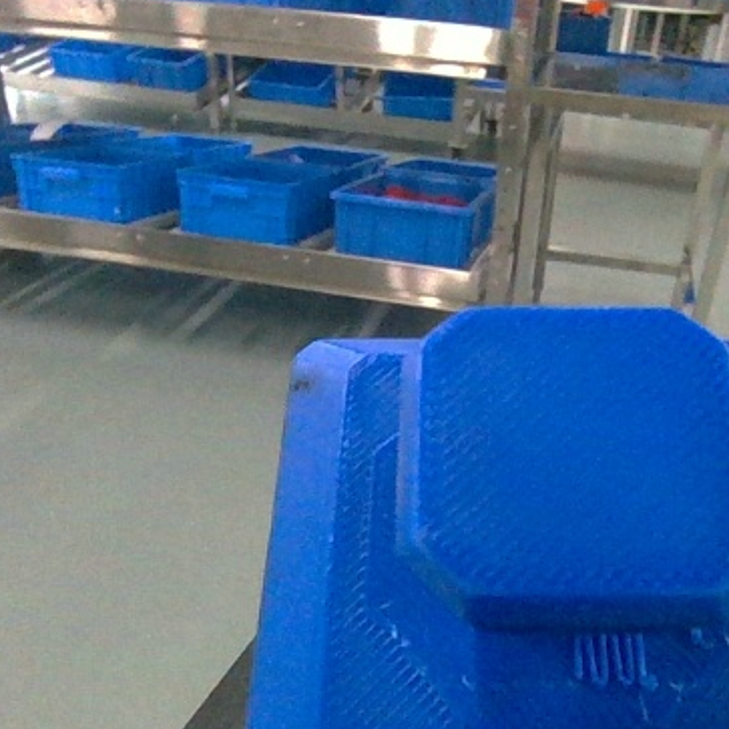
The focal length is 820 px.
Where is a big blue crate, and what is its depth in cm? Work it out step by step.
Location: (378, 225)
Edges: (336, 205), (489, 227)
Apparent span = √((489 − 336)² + (227 − 205)²) = 155 px
Actual span ≈ 40.5 cm
Depth = focal length × actual span ÷ apparent span = 820 × 40.5 ÷ 155 = 214.3 cm
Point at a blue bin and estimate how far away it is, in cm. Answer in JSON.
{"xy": [553, 657], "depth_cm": 6.3}
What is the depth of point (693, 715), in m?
0.062
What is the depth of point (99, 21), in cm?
182.1
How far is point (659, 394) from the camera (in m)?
0.067
